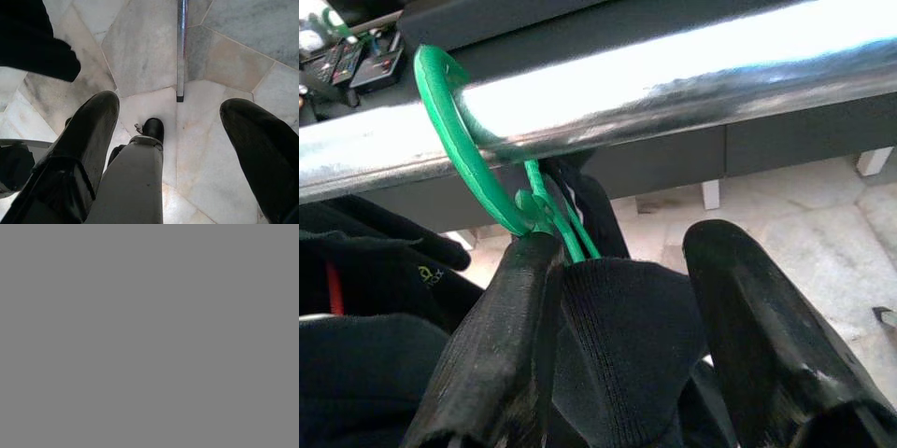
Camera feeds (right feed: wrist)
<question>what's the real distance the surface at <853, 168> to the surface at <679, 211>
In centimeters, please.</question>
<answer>It's about 46 cm.</answer>
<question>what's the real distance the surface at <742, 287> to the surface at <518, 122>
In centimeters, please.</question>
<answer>It's about 7 cm.</answer>
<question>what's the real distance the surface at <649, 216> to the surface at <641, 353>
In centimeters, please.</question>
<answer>It's about 97 cm.</answer>
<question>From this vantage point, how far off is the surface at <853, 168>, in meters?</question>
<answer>Somewhere near 0.98 m.</answer>
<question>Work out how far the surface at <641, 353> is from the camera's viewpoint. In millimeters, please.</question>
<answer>115 mm, roughly.</answer>
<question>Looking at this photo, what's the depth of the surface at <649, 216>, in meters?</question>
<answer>The surface at <649, 216> sits about 1.08 m away.</answer>
